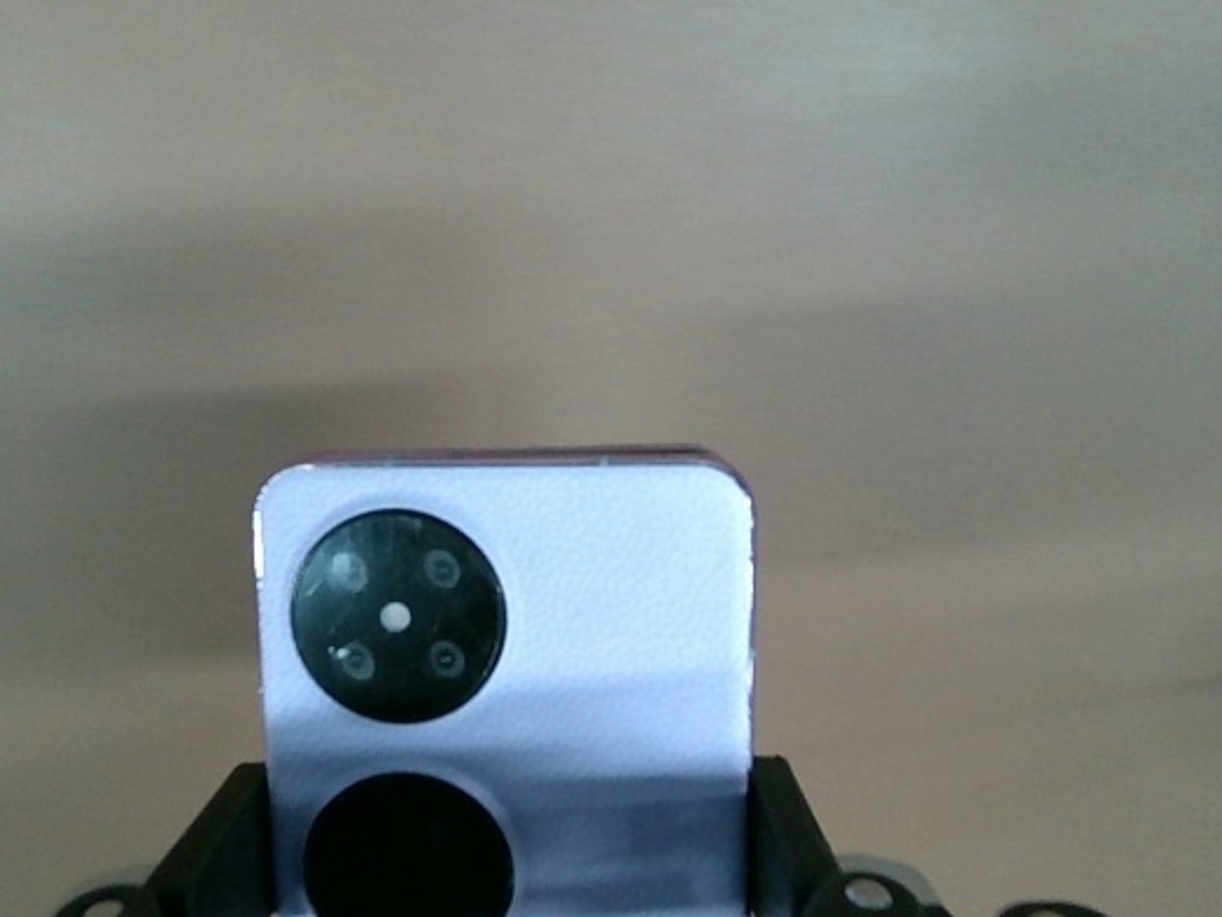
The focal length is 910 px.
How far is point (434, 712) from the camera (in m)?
0.14
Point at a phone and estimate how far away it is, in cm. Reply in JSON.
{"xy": [507, 638], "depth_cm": 13.9}
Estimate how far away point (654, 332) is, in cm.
29.2
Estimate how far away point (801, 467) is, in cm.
31.1
